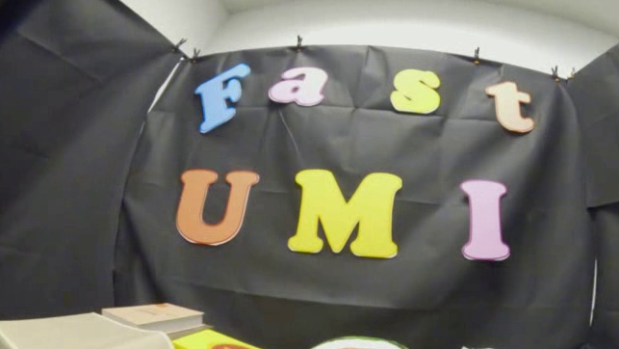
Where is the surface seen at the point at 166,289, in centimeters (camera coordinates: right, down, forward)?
(-58.2, 44.4, 102.2)

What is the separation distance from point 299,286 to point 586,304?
97.9 centimetres

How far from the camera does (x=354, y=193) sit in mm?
1025

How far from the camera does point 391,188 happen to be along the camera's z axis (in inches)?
39.44

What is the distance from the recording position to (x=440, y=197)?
95.5 cm

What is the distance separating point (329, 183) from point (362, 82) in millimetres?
495

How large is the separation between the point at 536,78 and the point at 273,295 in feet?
4.71

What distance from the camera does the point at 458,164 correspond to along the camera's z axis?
985 millimetres

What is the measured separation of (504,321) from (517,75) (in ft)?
3.73

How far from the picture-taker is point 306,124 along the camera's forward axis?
1.17 meters

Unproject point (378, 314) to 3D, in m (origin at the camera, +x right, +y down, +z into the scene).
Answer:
(0.197, 0.485, 0.835)

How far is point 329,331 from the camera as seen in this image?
0.85 metres

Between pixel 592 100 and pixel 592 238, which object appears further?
pixel 592 100

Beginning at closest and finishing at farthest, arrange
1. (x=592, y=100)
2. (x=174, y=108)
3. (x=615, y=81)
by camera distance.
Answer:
(x=615, y=81)
(x=592, y=100)
(x=174, y=108)

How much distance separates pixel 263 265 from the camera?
99.2 cm

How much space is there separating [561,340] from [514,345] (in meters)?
0.17

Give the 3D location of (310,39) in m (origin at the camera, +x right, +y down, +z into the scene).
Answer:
(-0.047, -0.749, 1.358)

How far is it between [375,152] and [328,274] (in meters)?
0.49

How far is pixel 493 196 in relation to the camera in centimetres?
89.7

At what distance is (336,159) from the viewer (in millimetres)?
1081

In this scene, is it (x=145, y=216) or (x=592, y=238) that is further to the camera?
(x=145, y=216)

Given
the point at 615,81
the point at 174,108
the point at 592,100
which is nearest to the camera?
the point at 615,81
